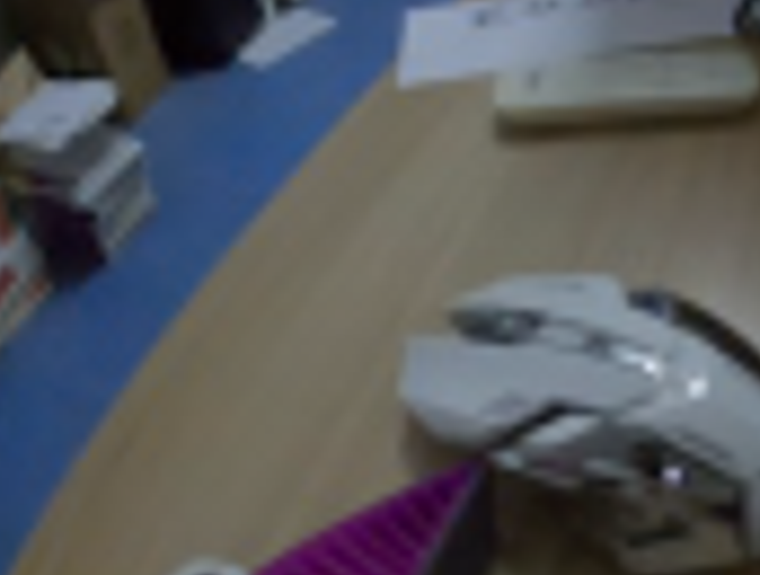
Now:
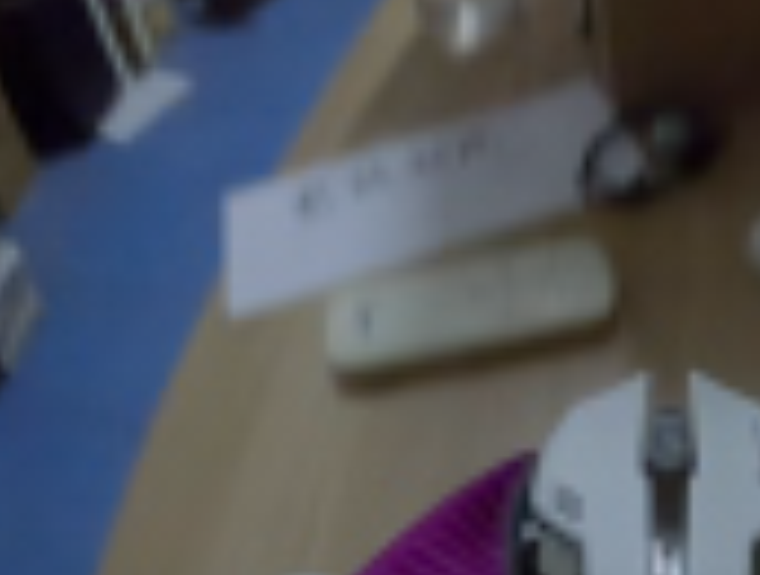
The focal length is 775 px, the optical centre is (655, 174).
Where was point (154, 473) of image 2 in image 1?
[301, 190]
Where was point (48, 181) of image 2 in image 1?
[180, 94]
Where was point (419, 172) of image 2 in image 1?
[590, 4]
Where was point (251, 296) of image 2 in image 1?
[421, 74]
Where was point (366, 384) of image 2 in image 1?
[525, 134]
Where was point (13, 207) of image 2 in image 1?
[140, 112]
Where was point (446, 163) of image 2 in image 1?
out of view
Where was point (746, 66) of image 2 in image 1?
out of view
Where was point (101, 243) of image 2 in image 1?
[226, 153]
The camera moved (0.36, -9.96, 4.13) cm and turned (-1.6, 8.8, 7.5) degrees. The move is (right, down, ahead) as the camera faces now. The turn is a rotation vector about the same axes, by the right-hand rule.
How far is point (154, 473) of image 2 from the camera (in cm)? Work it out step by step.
In image 1: (301, 190)
Lens distortion: too large to triangulate
Depth by eye ~ 24.8 cm
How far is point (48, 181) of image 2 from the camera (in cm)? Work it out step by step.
In image 1: (180, 94)
Lens distortion: too large to triangulate
Depth by eye ~ 158.6 cm
